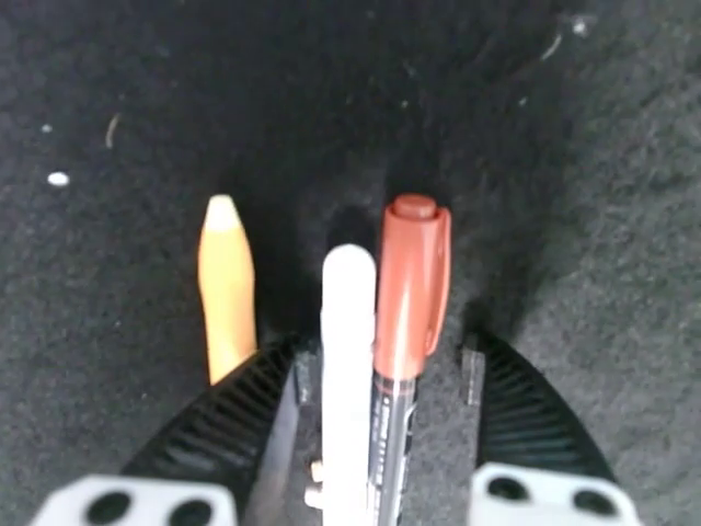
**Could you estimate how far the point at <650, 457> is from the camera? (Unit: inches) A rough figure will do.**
6 in

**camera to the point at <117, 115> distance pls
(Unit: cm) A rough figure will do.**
10 cm

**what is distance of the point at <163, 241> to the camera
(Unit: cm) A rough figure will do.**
12 cm

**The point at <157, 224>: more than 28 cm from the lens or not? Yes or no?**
no

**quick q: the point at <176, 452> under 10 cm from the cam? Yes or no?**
yes

